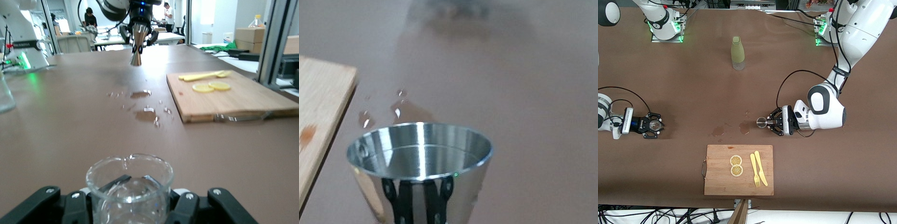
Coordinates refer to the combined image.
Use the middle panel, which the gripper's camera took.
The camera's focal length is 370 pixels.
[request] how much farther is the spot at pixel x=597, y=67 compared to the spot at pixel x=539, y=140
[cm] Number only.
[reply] 19
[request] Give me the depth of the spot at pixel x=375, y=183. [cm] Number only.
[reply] 10
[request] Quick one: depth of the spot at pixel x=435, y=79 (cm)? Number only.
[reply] 47
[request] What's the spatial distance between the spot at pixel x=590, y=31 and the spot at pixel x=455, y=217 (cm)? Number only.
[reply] 71
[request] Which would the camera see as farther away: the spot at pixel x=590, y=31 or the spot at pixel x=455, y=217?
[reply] spot at pixel x=590, y=31
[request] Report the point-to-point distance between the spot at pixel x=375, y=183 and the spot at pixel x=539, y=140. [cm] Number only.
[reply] 34
